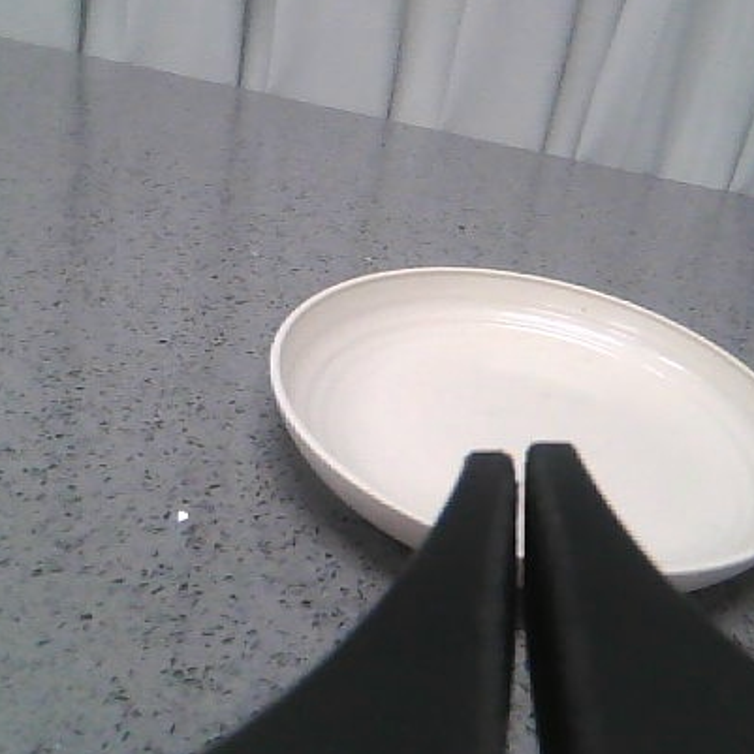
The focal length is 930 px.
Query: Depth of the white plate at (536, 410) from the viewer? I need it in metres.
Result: 0.362 metres
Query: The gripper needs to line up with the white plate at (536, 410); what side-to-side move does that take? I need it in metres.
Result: 0.013 metres to the right
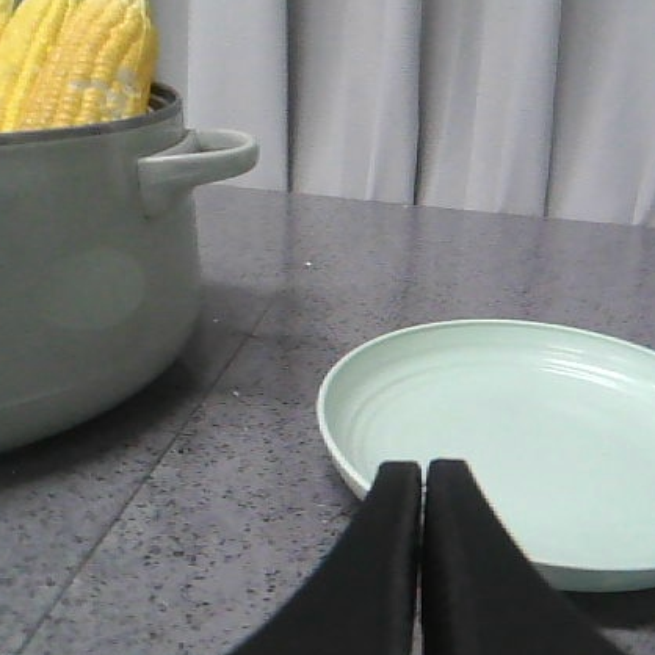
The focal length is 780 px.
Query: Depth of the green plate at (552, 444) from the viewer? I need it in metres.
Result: 0.356 metres
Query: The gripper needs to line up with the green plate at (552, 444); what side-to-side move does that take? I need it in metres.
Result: 0.061 metres to the right
